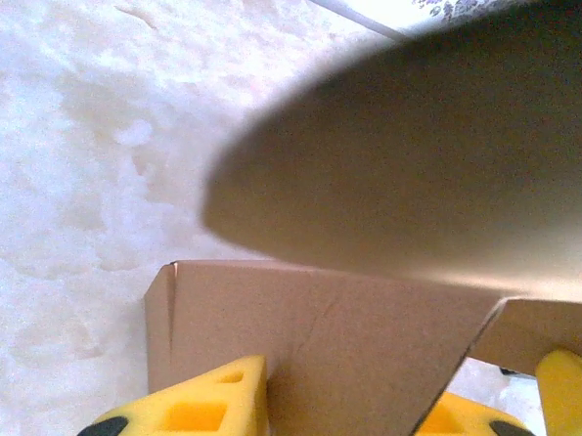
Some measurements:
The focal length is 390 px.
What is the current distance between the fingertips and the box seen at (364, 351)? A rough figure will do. The gap is 4 cm.
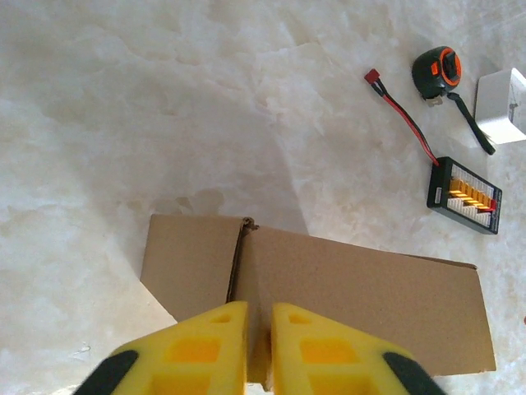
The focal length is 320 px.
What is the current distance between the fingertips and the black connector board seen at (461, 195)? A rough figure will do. The gap is 41 cm.
